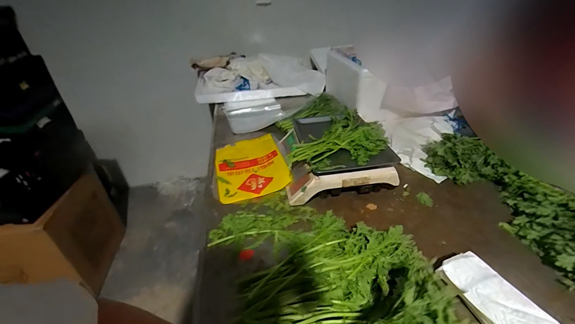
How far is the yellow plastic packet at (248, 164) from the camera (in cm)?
92.8
